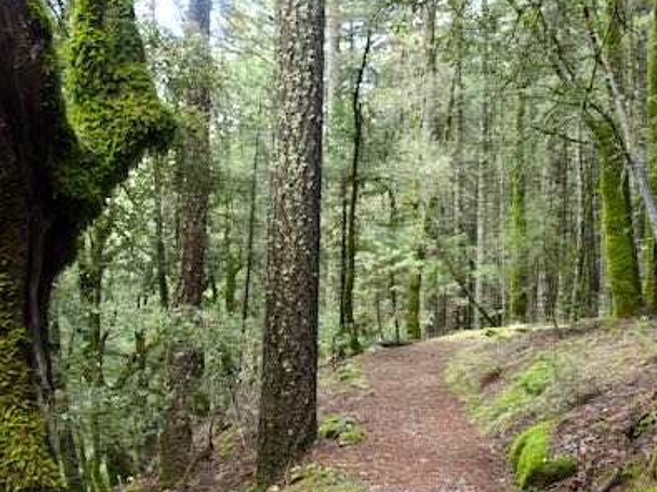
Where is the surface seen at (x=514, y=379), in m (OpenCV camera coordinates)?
(3.07, 2.20, 10.00)

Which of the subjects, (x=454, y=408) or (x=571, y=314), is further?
(x=571, y=314)

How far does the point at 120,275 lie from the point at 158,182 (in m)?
2.57

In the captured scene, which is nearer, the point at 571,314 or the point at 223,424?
the point at 223,424

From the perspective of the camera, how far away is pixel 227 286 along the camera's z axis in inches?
578

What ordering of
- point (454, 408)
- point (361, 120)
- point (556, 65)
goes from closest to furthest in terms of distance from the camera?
1. point (556, 65)
2. point (454, 408)
3. point (361, 120)

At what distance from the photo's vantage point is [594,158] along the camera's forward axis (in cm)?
1724

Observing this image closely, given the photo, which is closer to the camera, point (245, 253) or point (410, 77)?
point (245, 253)

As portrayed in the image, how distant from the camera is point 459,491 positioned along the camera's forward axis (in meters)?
6.29

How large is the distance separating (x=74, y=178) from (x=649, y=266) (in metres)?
10.1

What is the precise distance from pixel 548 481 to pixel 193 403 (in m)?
6.52

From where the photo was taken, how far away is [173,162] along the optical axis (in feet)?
32.3

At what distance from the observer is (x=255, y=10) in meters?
21.5

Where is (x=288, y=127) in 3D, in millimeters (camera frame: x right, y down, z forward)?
(-456, -1371, 7375)

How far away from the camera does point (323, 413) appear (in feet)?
32.8

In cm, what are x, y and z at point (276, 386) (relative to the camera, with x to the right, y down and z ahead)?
(-60, 165, 722)

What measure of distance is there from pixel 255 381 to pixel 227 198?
11.5 feet

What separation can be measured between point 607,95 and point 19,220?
852 cm

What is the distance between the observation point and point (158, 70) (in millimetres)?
8258

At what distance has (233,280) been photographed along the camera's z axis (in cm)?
1418

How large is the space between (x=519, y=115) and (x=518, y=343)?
5.84 meters

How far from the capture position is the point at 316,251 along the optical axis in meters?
7.34

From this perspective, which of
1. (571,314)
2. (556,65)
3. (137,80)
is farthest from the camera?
(571,314)
